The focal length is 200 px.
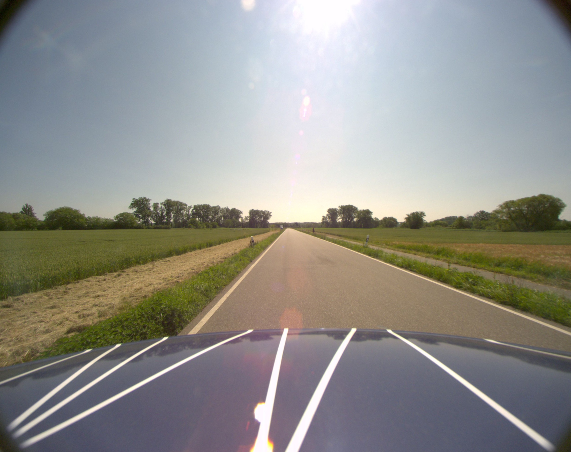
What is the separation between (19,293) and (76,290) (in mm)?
1233

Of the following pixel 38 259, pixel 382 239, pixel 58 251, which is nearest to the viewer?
pixel 38 259

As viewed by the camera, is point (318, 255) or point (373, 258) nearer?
point (373, 258)

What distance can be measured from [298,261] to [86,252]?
16074 mm

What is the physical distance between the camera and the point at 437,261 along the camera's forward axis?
1109 cm

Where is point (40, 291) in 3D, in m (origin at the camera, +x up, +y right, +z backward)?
(-2.10, -8.22, -6.69)

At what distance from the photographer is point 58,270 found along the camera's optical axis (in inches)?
314

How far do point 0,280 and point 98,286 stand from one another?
2.36 meters

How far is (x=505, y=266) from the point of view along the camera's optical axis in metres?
8.63

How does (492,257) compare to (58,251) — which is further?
(58,251)

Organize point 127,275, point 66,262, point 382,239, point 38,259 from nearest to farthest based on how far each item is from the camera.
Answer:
point 127,275
point 66,262
point 38,259
point 382,239

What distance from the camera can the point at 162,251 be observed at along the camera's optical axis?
45.7ft

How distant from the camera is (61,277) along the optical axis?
736 centimetres

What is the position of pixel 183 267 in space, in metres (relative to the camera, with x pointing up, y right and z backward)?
(-2.05, -5.40, -10.51)

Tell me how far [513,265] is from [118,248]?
24.9 m

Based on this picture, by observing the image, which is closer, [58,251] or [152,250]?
[152,250]

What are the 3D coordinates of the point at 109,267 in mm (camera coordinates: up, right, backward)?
(-1832, -8323, -9440)

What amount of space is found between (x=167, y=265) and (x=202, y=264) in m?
2.47

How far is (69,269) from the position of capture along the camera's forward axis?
8.22 m

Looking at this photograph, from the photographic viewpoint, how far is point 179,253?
14802mm

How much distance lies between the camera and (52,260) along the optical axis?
10856 millimetres

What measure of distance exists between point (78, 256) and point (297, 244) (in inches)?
575

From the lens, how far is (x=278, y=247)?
15.8m
